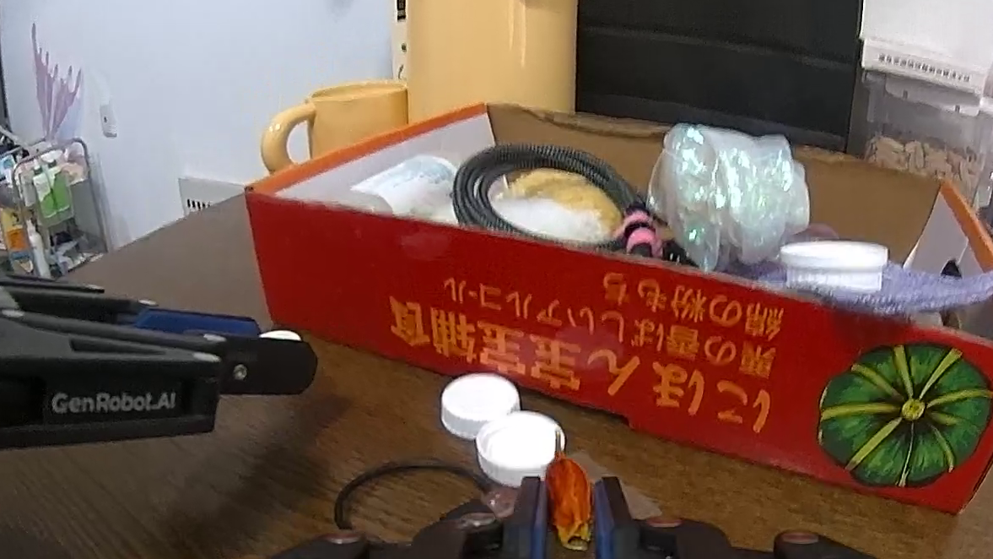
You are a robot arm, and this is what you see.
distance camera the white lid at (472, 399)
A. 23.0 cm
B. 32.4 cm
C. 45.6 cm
A

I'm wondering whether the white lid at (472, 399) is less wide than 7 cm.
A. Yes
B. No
A

